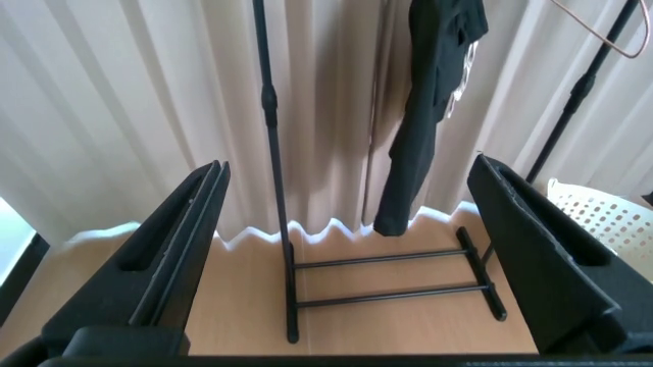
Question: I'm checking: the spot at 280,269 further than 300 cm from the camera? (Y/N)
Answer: N.

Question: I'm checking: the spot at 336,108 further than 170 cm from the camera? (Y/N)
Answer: N.

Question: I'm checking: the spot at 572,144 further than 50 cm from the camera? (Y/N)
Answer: Y.

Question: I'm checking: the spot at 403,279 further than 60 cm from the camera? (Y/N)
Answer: Y.

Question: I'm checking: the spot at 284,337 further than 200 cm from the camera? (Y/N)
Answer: N.

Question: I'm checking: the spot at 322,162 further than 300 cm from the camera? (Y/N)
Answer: N.

